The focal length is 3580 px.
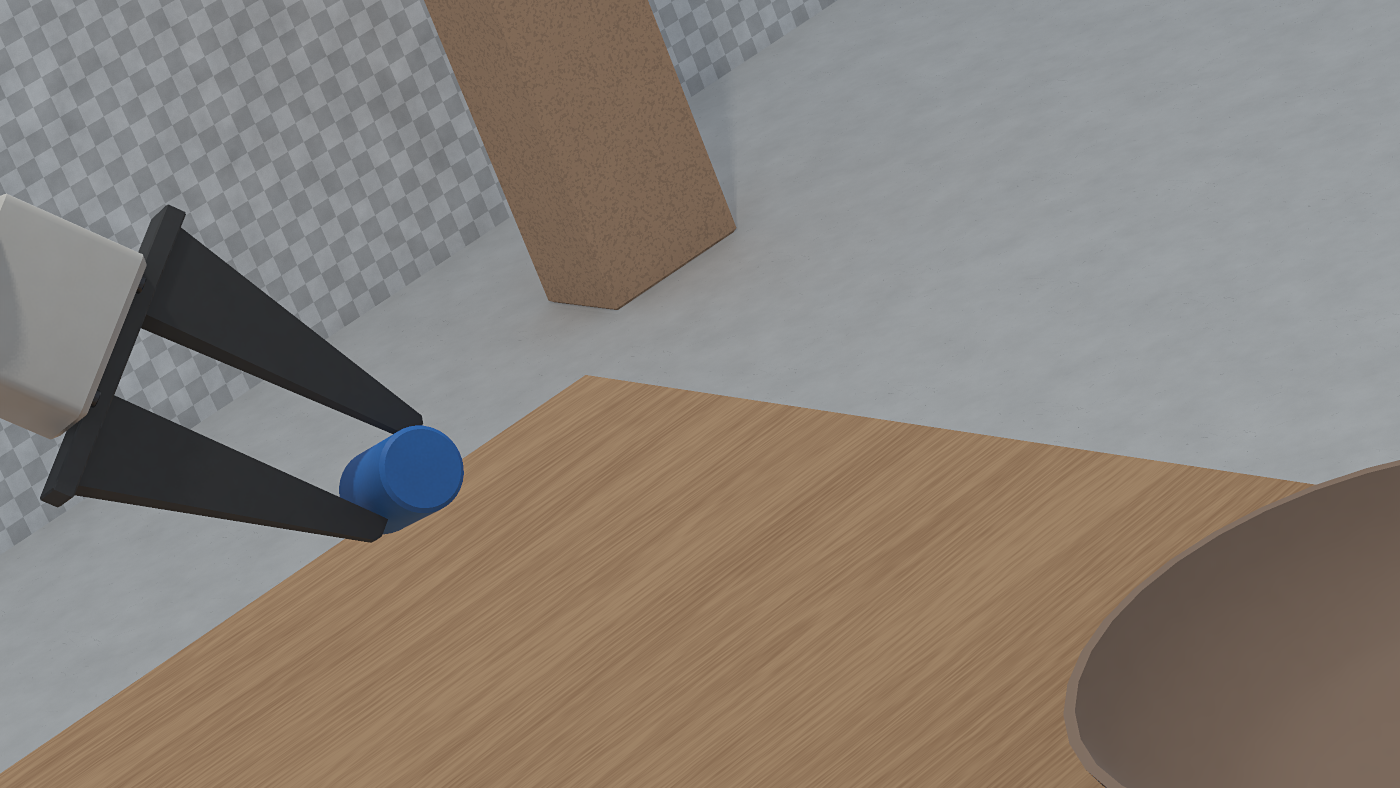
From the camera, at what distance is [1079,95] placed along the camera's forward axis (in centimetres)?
415.6

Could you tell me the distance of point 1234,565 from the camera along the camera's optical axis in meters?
0.951

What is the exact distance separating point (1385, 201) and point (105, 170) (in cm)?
148.2

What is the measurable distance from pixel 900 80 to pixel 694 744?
3423 mm

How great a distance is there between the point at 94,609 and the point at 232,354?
291.2 cm

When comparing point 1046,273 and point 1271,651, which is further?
point 1046,273

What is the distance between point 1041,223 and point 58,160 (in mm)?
1131

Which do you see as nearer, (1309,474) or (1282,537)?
(1282,537)

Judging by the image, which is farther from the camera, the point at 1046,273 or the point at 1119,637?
the point at 1046,273

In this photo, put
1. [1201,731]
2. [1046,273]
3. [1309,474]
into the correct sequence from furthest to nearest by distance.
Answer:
[1046,273], [1309,474], [1201,731]

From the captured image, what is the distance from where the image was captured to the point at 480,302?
425.8 centimetres

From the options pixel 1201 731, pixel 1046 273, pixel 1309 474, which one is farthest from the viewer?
pixel 1046 273

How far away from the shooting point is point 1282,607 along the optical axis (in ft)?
3.115

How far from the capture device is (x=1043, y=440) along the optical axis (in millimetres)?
3357

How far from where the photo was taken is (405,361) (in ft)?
13.679

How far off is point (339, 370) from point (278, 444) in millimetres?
3112

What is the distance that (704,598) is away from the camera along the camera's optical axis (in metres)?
1.141

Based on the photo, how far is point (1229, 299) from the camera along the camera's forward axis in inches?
137.49

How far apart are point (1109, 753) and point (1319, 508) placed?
10.6 centimetres

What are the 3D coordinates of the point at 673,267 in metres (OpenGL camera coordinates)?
(-0.030, 0.145, -4.108)

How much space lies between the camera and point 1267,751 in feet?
3.029

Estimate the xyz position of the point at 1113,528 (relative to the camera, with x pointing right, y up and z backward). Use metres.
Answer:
(0.125, -0.041, -1.082)

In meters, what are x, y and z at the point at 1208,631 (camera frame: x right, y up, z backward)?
(0.134, -0.063, -0.943)
